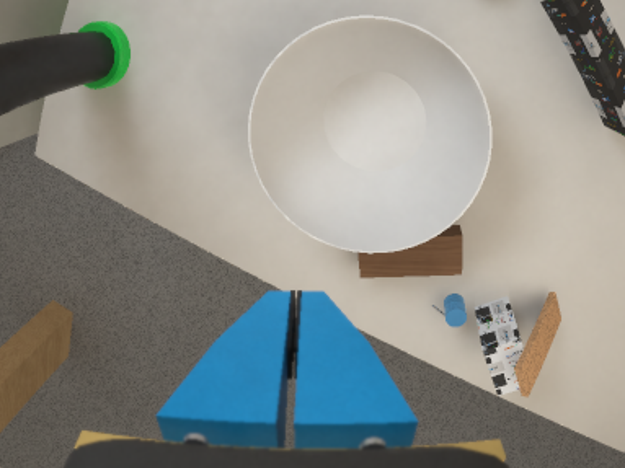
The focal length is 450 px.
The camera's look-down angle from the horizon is 63°.
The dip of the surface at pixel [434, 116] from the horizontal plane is 42°.
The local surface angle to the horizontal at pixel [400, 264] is 0°.
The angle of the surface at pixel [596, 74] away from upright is 1°.
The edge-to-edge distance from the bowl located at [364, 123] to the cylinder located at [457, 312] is 0.138 m.
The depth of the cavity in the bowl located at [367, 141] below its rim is 0.098 m.
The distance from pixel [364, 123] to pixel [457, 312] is 0.255 m.
